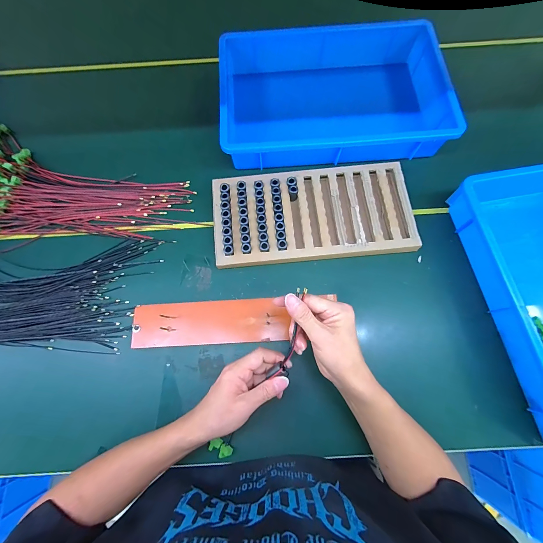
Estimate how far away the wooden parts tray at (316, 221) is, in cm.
49.5
